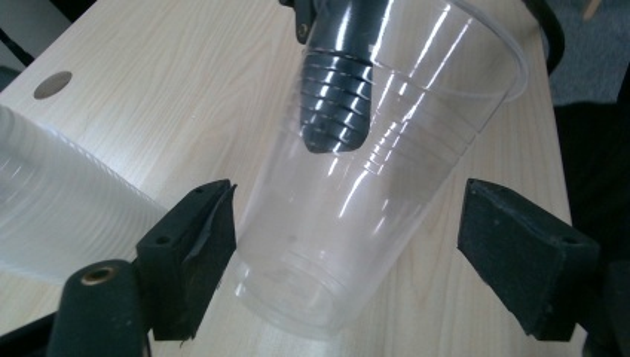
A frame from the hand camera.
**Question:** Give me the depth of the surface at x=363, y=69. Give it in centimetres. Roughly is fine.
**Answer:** Around 11 centimetres

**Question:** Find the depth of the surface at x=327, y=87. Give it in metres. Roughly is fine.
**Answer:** Around 0.11 metres

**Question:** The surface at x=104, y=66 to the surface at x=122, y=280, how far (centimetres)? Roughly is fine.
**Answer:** Around 42 centimetres

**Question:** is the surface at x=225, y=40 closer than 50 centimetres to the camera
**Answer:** Yes

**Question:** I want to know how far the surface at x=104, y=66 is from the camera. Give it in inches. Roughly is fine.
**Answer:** Around 15 inches

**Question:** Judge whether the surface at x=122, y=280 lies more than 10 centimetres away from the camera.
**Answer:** No

